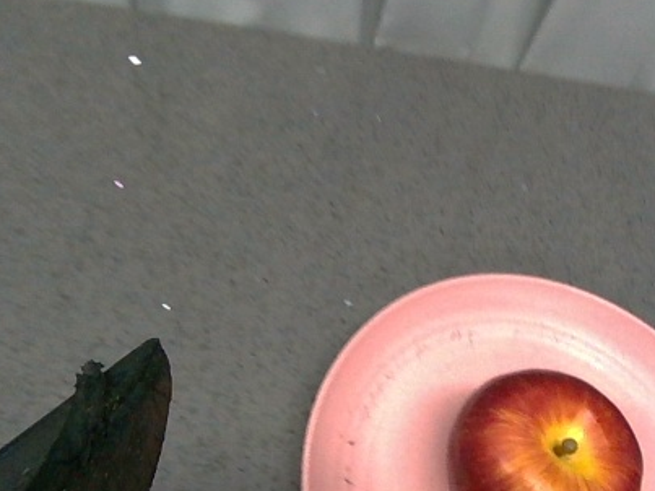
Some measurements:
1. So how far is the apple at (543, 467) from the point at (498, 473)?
I get 1.8 cm.
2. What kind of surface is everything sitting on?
It's a plain gray surface with a few small bright specks on it.
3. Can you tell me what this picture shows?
A red and yellow apple sits on a pink plate on a gray surface, with a dark pointed object poking in at the lower left.
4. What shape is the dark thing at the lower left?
It tapers to a blunt point, with a small rough lump on its upper side.
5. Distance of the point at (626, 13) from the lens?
49.0 cm or so.
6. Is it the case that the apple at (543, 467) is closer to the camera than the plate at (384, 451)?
Yes
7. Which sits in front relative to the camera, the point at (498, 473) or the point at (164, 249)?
The point at (498, 473), I think.
